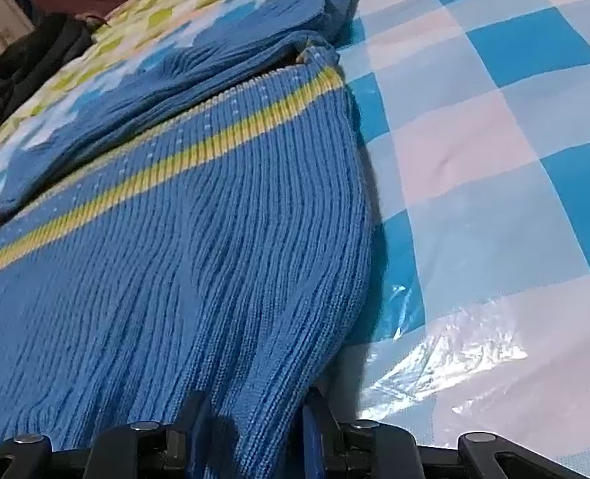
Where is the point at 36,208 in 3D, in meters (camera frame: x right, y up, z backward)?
(-0.207, 0.028, -0.392)

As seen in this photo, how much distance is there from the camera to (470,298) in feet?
0.55

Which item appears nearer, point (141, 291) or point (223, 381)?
point (223, 381)

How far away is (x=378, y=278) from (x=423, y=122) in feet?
0.30

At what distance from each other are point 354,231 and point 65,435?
127 millimetres

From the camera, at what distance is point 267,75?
1.115 feet

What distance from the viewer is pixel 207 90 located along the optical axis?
362 mm

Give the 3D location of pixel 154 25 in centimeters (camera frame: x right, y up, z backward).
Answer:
(-22.0, 34.8, -78.9)

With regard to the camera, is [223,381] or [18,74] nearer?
[223,381]

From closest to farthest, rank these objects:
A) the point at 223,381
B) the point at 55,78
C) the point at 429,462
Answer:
the point at 429,462
the point at 223,381
the point at 55,78

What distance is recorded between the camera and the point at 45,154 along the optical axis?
44.5cm

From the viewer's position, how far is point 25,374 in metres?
0.21

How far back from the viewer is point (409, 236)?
19.8cm

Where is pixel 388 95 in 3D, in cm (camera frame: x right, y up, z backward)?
(4.9, 7.5, -26.8)

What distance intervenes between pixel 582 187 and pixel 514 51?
10.7 centimetres

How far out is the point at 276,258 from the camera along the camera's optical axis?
205 millimetres

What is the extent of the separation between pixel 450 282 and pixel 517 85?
116mm

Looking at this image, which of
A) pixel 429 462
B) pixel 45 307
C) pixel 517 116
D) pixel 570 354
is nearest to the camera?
pixel 429 462

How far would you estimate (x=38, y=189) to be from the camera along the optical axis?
1.375ft

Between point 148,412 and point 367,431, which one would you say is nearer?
point 367,431

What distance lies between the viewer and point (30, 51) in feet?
3.44

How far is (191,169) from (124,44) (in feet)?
2.04

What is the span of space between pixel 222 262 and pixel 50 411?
0.09 m
